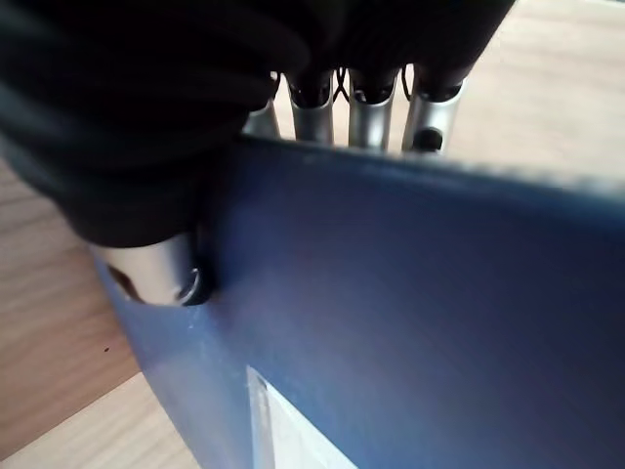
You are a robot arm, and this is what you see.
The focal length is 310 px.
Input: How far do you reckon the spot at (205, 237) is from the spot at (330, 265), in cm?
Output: My estimate is 4.7 centimetres.
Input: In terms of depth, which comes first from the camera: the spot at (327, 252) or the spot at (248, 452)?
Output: The spot at (327, 252), I think.
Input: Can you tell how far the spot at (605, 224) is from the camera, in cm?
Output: 3.5 centimetres.
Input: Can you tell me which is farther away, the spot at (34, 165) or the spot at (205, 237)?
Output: My answer is the spot at (205, 237).
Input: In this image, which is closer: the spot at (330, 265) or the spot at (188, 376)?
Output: Should be the spot at (330, 265).
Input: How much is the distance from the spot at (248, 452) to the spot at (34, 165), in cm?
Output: Straight line: 14.6 centimetres.
